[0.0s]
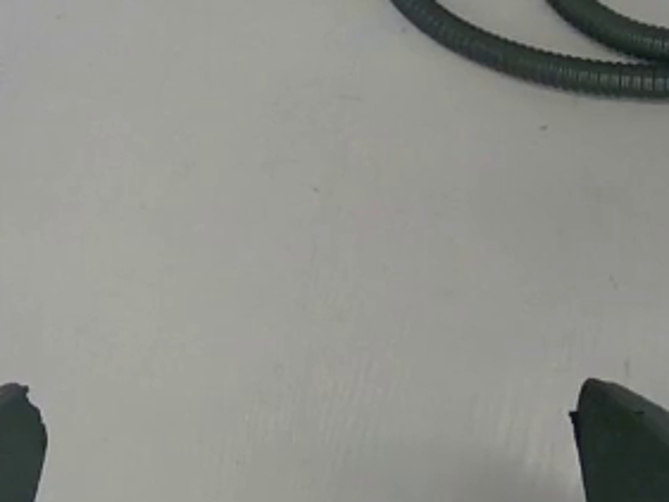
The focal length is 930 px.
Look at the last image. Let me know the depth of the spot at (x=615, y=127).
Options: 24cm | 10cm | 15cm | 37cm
37cm
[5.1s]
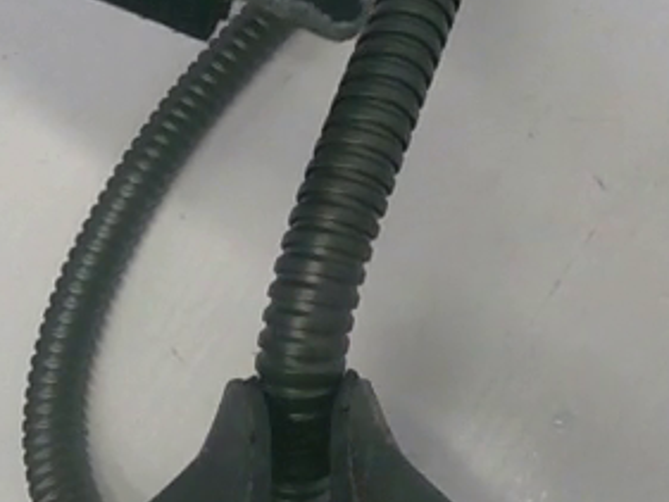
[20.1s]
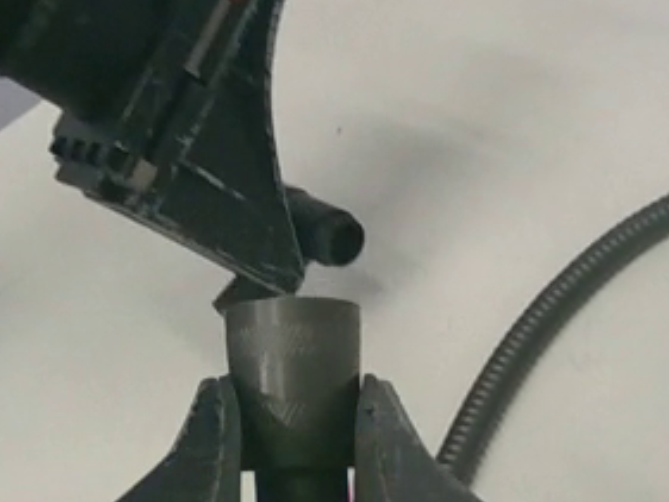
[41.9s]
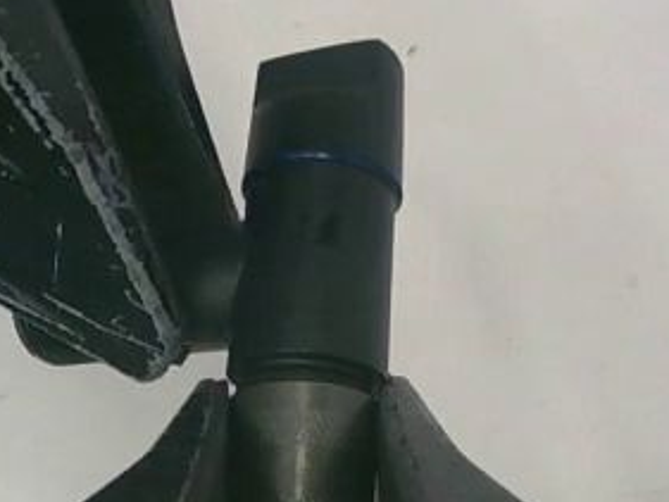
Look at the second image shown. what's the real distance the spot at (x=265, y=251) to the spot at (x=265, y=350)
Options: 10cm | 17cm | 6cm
10cm
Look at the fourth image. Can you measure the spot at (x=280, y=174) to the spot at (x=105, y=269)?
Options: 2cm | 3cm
3cm
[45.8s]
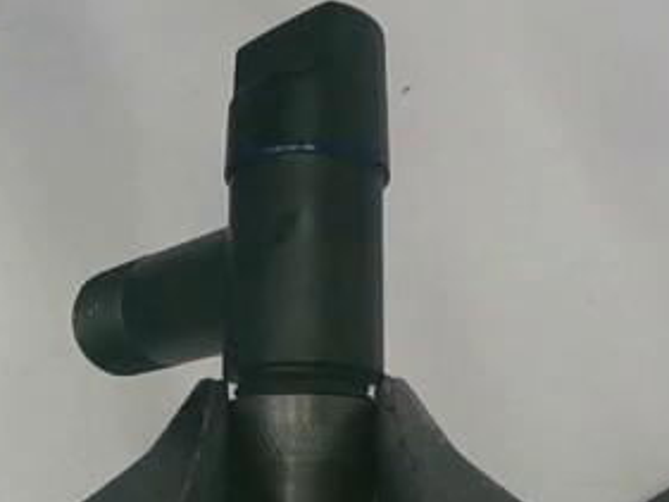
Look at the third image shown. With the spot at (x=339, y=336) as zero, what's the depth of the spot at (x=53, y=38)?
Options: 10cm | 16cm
16cm
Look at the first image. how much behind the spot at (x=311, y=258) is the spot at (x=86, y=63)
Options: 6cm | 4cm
6cm
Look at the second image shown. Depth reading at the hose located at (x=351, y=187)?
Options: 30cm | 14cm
14cm
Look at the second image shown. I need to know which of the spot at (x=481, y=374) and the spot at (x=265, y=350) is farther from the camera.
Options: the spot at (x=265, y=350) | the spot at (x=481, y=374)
the spot at (x=481, y=374)
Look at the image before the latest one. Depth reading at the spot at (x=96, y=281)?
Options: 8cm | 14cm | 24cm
14cm
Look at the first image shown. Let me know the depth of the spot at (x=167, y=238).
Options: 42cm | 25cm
42cm
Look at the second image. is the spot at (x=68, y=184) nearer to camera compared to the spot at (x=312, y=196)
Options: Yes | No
No
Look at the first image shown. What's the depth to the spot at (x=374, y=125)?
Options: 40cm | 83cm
40cm
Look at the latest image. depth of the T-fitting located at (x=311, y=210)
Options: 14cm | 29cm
14cm
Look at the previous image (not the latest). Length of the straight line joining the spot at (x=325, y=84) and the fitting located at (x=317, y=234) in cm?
3cm
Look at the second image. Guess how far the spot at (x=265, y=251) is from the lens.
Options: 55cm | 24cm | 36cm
24cm
